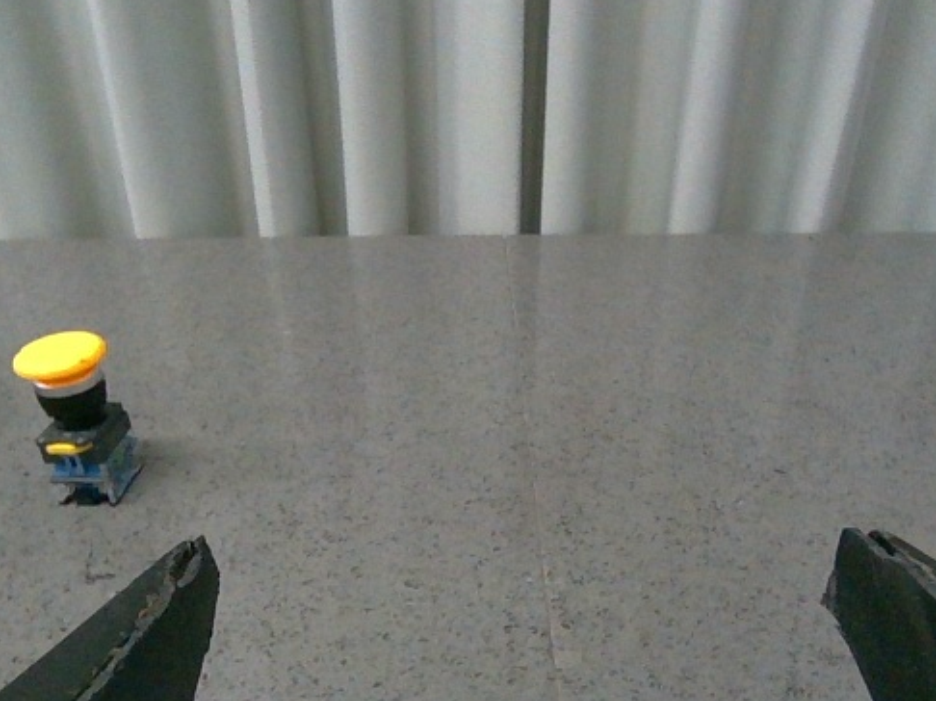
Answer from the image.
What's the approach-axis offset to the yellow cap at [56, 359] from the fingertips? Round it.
22 cm ahead.
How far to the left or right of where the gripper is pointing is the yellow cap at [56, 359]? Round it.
18 cm left or so.
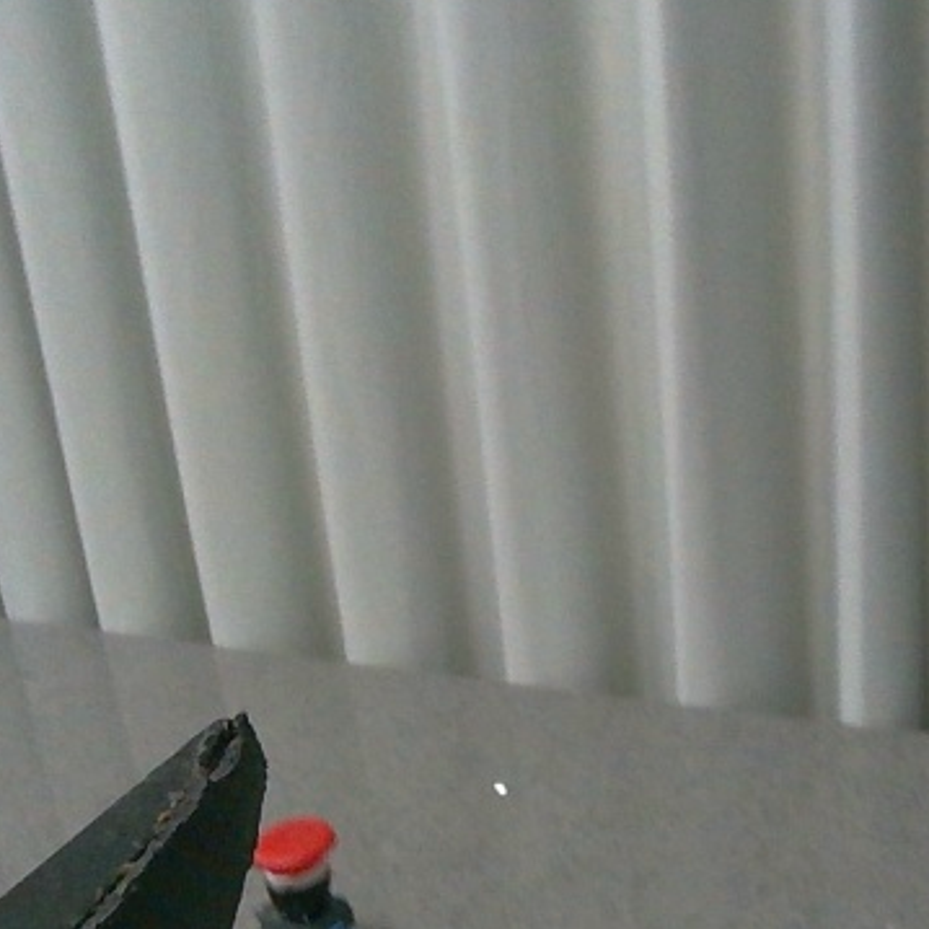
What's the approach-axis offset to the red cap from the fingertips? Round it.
23 cm ahead.
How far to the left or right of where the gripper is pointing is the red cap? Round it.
12 cm left or so.
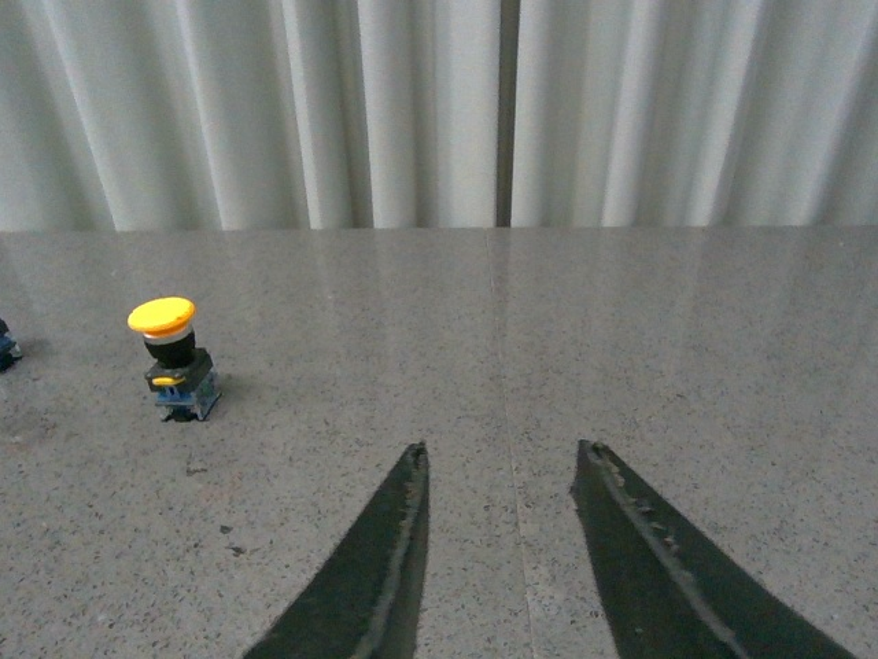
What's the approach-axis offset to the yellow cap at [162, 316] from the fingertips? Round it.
22 cm ahead.
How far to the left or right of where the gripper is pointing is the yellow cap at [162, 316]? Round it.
18 cm left or so.
